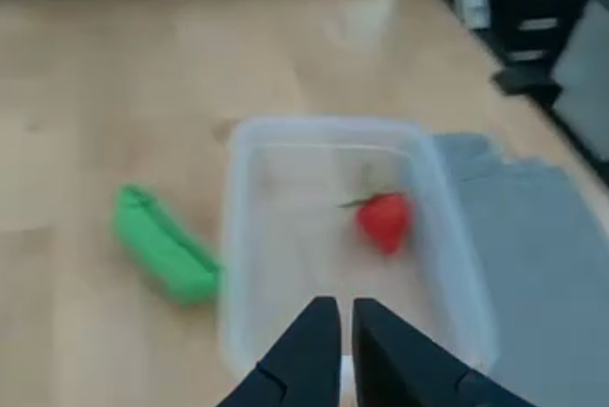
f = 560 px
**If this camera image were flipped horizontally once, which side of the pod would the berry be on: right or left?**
left

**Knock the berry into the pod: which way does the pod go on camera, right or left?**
left

